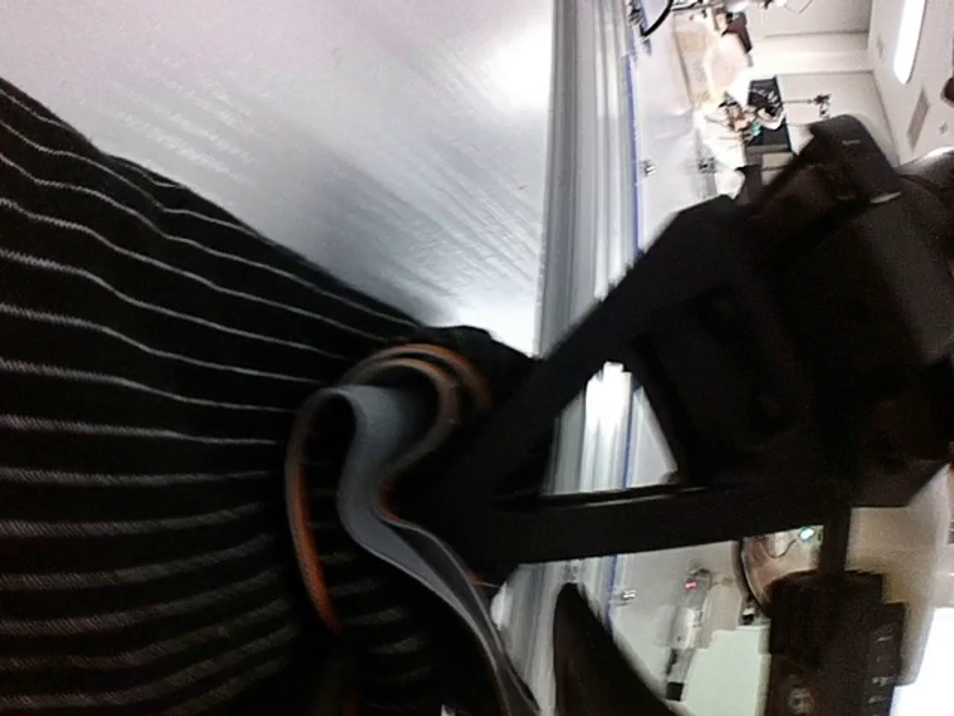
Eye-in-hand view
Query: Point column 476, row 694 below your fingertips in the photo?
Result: yes
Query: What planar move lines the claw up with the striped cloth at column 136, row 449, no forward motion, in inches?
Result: 1.8 inches to the left; 1.9 inches up
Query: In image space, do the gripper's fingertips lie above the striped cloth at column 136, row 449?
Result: no
